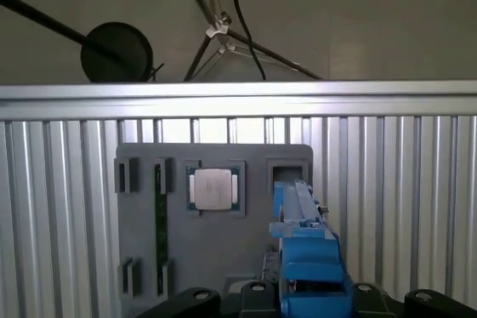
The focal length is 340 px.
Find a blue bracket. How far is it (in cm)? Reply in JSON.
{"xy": [316, 296], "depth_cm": 10.4}
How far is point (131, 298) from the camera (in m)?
0.34
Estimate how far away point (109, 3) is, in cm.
112.0
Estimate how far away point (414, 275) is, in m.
0.37
